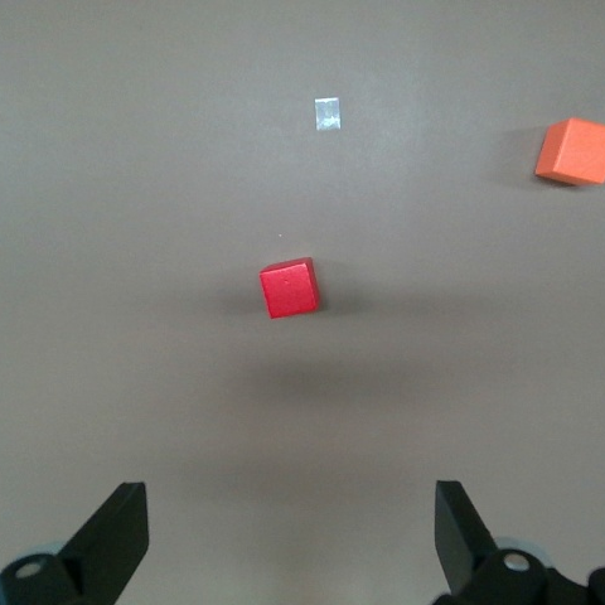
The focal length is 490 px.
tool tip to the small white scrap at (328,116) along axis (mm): 346
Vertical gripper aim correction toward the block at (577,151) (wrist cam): up
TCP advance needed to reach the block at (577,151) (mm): 300
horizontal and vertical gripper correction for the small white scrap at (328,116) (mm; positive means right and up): +15, +225
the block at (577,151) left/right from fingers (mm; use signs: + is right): +245
